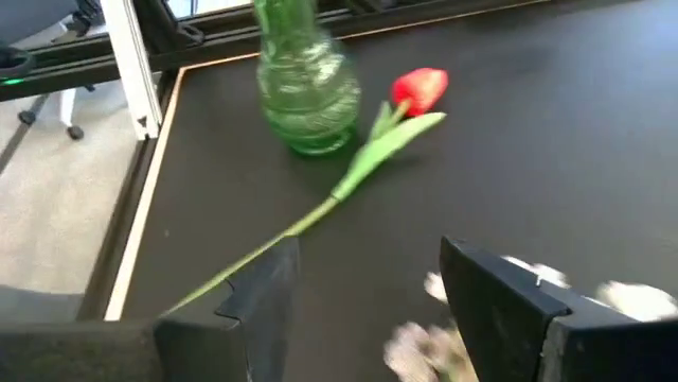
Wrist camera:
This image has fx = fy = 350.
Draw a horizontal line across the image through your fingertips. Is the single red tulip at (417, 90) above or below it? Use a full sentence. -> The single red tulip at (417, 90) appears above the fingertips in the image.
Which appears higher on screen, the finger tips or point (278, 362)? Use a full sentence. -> In the frame, the finger tips appear higher than point (278, 362).
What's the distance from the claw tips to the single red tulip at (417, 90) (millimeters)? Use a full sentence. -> The straight-line distance between the gripper tips and the single red tulip at (417, 90) is 194 mm.
